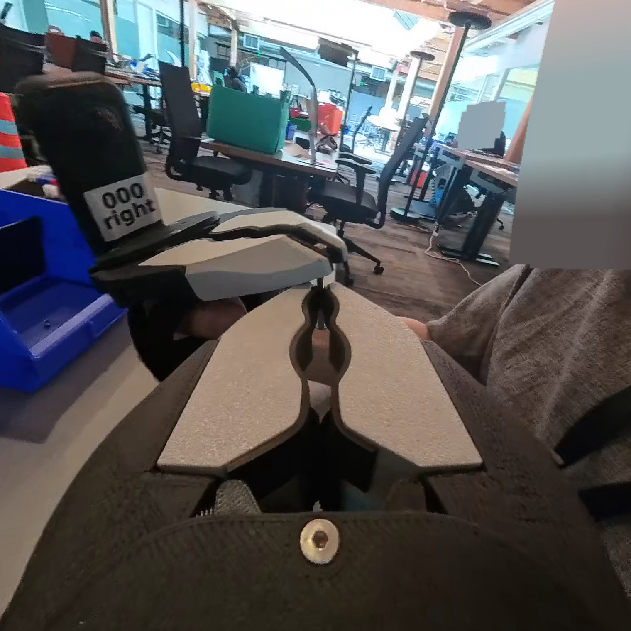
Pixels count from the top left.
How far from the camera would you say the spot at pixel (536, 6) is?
Its depth is about 4423 mm.
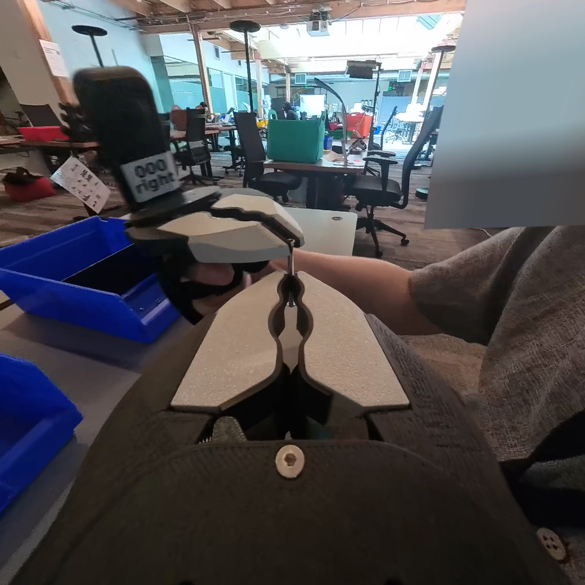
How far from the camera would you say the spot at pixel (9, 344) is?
Its depth is about 363 mm.
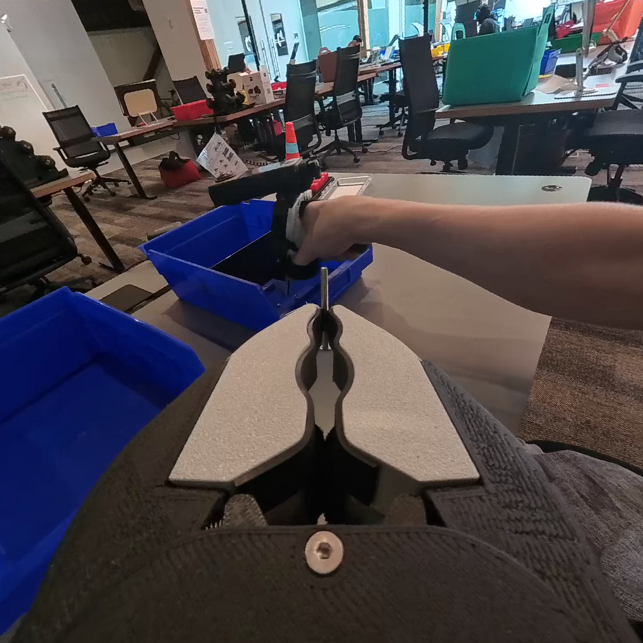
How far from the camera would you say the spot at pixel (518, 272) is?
Its depth is about 279 mm.
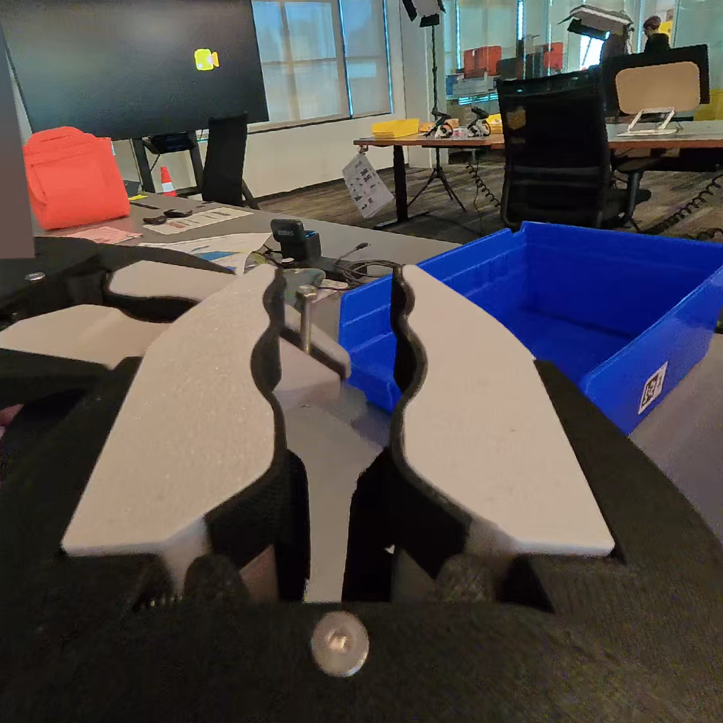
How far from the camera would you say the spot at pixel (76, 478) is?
Its depth is about 71 mm.
